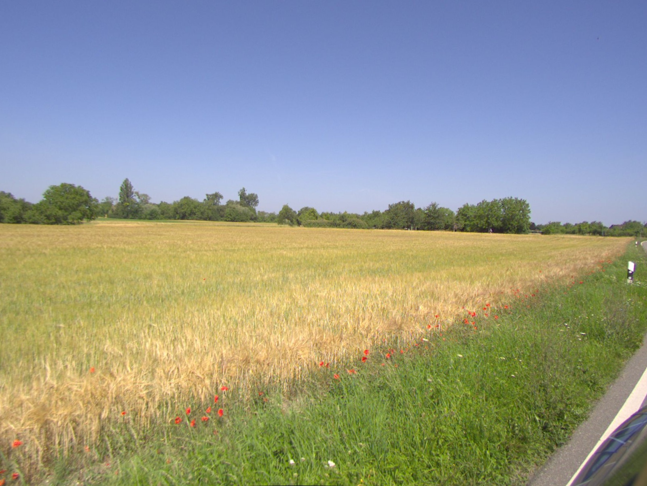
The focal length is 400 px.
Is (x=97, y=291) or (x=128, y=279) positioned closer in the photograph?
(x=97, y=291)

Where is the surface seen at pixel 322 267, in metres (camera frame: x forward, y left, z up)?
(15.19, 0.07, -0.90)

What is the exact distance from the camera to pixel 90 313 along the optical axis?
7315mm

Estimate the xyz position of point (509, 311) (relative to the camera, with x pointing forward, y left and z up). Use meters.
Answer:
(8.64, -3.85, -1.37)

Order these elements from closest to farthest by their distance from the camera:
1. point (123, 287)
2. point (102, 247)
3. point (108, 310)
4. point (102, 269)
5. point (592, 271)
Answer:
point (108, 310) < point (123, 287) < point (102, 269) < point (592, 271) < point (102, 247)

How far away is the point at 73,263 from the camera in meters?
13.4

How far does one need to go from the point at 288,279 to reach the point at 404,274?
432 cm

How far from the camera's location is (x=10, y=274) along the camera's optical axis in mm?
10851

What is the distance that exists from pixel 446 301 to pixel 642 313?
3.74 meters

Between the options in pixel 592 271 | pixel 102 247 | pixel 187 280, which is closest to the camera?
pixel 187 280

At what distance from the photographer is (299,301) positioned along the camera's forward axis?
8931 mm

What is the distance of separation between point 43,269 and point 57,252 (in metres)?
6.59

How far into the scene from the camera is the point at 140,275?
38.5ft

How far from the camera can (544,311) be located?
757 cm

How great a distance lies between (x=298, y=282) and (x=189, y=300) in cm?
374

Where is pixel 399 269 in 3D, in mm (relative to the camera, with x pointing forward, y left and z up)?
(16517, -3074, -1012)

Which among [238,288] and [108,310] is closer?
[108,310]

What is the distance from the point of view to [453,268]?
1640cm

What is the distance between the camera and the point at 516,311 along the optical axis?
26.9 feet

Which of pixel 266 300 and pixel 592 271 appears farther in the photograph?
pixel 592 271

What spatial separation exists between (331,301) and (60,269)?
9185 mm

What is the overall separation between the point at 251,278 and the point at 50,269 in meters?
6.43

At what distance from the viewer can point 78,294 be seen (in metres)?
8.28
